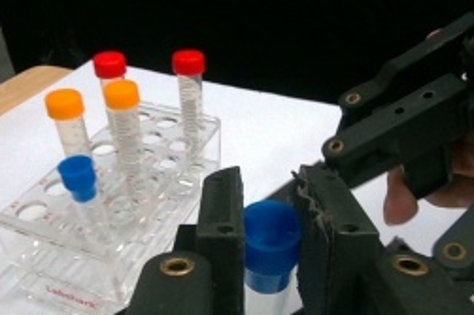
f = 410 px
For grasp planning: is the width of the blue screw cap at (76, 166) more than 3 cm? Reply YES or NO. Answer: NO.
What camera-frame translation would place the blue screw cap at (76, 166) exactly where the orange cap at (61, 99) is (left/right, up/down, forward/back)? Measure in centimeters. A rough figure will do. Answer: left 2, up 4 and forward 4
